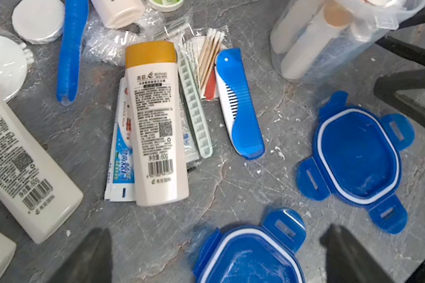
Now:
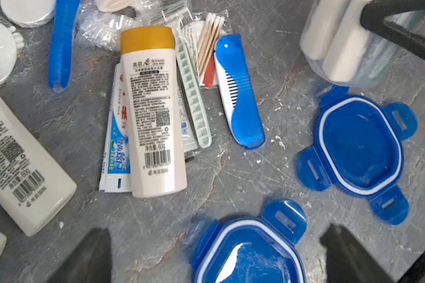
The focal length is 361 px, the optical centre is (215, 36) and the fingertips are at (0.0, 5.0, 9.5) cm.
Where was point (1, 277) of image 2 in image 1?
out of view
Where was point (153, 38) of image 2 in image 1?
[156, 53]
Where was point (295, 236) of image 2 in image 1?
[295, 244]
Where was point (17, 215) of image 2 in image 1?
[27, 223]
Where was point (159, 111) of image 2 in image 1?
[162, 122]
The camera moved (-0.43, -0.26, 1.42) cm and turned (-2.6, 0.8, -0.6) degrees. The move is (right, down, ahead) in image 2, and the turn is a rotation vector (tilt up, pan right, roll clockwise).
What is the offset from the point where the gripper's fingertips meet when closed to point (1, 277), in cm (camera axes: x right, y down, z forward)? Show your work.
In image 1: out of view, so can't triangulate
Depth ≈ 23.5 cm
Right of the camera ≈ -14.0 cm
Down from the camera ≈ 14.8 cm
From the fingertips = (right, down, depth) - fingertips = (-14.0, 14.8, 23.5) - (0.0, 5.0, 9.5) = (-14.0, 9.8, 14.0) cm
Is that point where the fingertips would close? no
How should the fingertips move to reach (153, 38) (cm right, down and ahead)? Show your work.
In image 1: (156, 53)
Lens distortion: small
Without the rotation = (156, 53) rotated by (2.6, -0.8, 0.6) degrees = (151, 36)
Disparity in x = 151 - 153 = -2 px, too small to triangulate
Depth ≈ 28.4 cm
Right of the camera = (x - centre x) · depth / focal length = (153 - 215) · 28.4 / 361 = -4.9 cm
Down from the camera = (y - centre y) · depth / focal length = (38 - 36) · 28.4 / 361 = 0.2 cm
From the fingertips = (right, down, depth) - fingertips = (-4.9, 0.2, 28.4) - (0.0, 5.0, 9.5) = (-4.9, -4.8, 18.9) cm
Is that point where the fingertips would close? no
